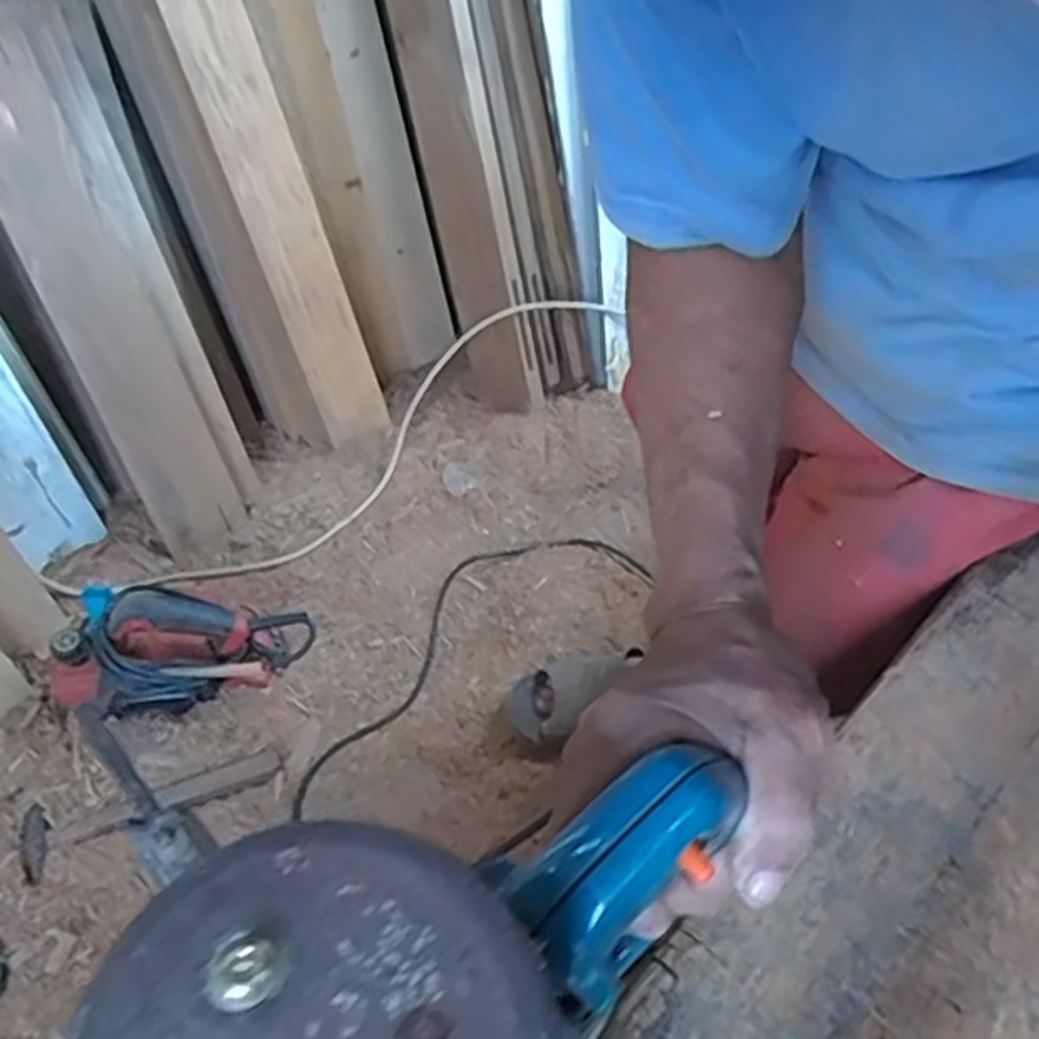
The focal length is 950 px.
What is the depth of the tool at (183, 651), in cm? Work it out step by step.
Opposite edges: (50, 644), (312, 644)
True size across the line of sight ≈ 31.4 cm
Size in pixels = 312 - 50 = 262 px
Distance = focal length × true size / size in pixels = 950 × 31.4 / 262 = 113.9 cm
